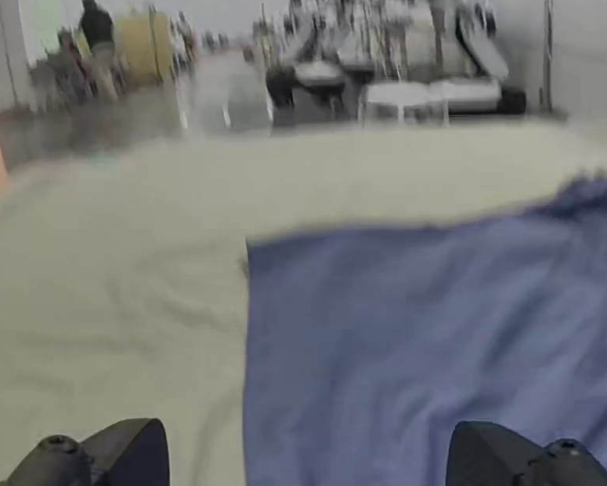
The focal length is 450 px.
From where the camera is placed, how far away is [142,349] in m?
0.40

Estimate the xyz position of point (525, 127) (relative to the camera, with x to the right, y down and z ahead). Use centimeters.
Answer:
(61.2, -31.5, 110.0)

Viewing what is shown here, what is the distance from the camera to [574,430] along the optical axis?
267mm

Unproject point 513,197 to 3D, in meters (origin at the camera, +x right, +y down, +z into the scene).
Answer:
(0.339, -0.073, 0.666)

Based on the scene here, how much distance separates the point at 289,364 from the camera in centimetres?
37.2

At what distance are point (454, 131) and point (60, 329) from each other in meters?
1.00

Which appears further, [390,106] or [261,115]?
[261,115]

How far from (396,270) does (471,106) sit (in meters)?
2.39

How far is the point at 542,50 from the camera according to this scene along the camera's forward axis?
3191 mm

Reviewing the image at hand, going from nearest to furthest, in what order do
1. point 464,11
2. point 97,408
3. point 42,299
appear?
point 97,408, point 42,299, point 464,11

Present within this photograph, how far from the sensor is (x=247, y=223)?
2.103 ft

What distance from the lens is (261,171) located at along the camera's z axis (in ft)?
2.83

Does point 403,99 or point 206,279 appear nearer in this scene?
point 206,279

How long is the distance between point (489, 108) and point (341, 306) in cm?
252.1

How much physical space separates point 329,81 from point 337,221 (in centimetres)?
347.2

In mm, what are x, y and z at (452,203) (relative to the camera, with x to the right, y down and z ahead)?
(229, -60, 659)

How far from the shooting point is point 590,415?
0.28 metres

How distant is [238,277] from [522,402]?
33.2cm

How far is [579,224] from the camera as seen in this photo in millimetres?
532

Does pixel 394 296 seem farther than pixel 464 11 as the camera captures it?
No

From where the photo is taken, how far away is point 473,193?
693 mm

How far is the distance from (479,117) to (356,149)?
1.94 meters

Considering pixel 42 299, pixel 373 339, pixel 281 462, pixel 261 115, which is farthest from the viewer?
pixel 261 115
